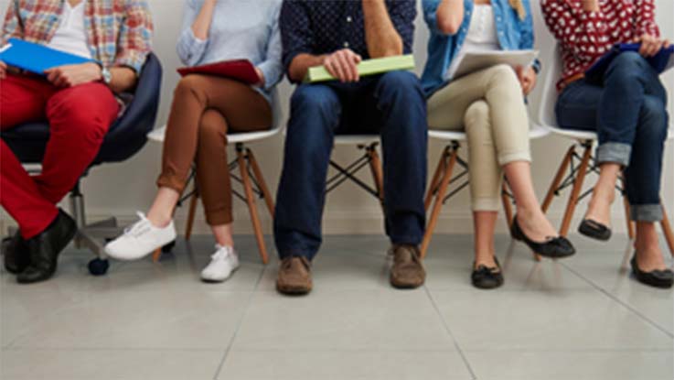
**Let me know whether the black dress shoe at column 48, row 249 is farther from the camera than 600 cm.
(A) No
(B) Yes**
(A) No

**Depth estimate for the brown leather shoe at column 407, row 267, please.
(A) 250 cm
(B) 126 cm**
(A) 250 cm

**How far off is the red notebook at column 226, row 70 from whoever took this picture?
(A) 397 cm
(B) 264 cm
(C) 175 cm**
(B) 264 cm

**The white sneaker at column 140, row 240 — depth?
(A) 249 cm
(B) 402 cm
(C) 155 cm**
(A) 249 cm

